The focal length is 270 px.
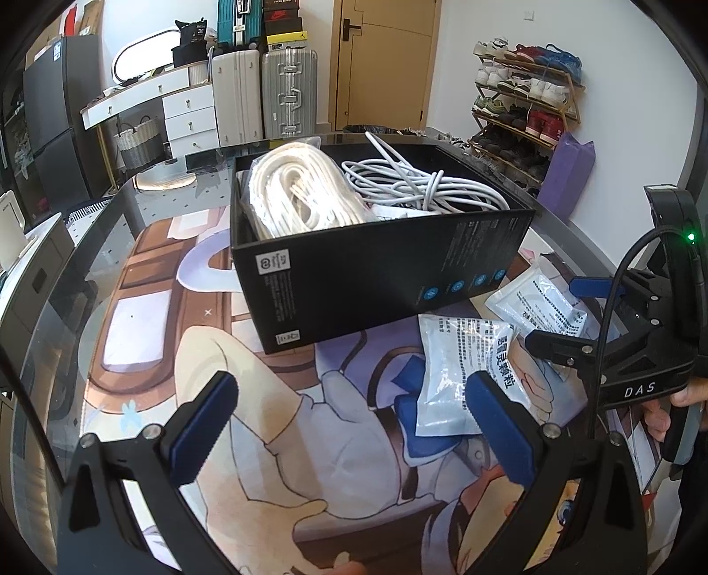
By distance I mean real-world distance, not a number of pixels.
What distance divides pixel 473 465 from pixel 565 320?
0.132 meters

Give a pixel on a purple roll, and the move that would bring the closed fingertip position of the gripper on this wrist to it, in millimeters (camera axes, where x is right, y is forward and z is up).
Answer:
[571, 177], offset (1073, 780, 606)

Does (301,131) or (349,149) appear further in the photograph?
(301,131)

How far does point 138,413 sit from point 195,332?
0.065 m

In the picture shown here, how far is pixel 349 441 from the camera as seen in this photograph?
11.7cm

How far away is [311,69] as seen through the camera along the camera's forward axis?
1238 millimetres

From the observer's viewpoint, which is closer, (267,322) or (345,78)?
(267,322)

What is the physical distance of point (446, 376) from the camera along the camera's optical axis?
0.444 feet

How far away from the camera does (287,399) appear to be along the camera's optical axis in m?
0.129

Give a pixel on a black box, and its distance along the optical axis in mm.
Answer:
(381, 274), 132 mm

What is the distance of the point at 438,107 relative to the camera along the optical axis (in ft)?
6.460

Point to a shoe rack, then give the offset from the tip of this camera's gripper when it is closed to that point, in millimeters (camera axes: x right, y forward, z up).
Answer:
(522, 106), offset (1012, 950, 1147)

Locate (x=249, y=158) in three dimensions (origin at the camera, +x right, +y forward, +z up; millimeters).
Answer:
(-72, 164, 96)

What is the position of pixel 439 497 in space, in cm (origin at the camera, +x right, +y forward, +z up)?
(4.1, 9.7, -9.6)

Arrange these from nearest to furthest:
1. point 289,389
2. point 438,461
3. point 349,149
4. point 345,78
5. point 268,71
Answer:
1. point 438,461
2. point 289,389
3. point 349,149
4. point 268,71
5. point 345,78

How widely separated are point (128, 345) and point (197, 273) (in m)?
0.079

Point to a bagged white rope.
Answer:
(297, 195)

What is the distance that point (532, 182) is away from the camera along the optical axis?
1189 millimetres

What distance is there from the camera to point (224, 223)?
235 millimetres

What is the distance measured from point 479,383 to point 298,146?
6.05 inches

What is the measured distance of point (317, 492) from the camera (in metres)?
0.098
